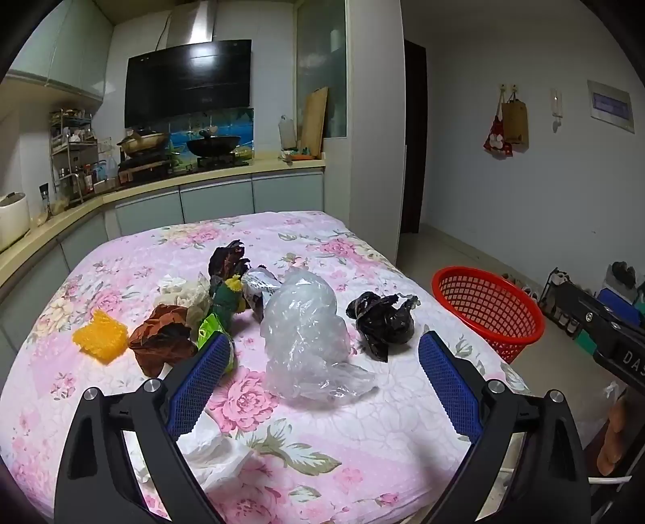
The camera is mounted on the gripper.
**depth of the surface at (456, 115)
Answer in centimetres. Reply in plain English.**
In camera coordinates, the surface at (456, 115) has a depth of 166.8 centimetres.

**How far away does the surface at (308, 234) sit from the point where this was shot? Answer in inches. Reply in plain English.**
Looking through the camera, the surface at (308, 234) is about 19.7 inches away.

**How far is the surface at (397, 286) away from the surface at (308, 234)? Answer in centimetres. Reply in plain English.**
The actual distance between the surface at (397, 286) and the surface at (308, 234) is close to 23.8 centimetres.

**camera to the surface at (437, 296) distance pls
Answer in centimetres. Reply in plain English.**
From the lens, the surface at (437, 296) is about 31.6 centimetres away.

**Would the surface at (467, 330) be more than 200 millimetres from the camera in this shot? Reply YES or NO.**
YES

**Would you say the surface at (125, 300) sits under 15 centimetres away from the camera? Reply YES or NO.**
NO

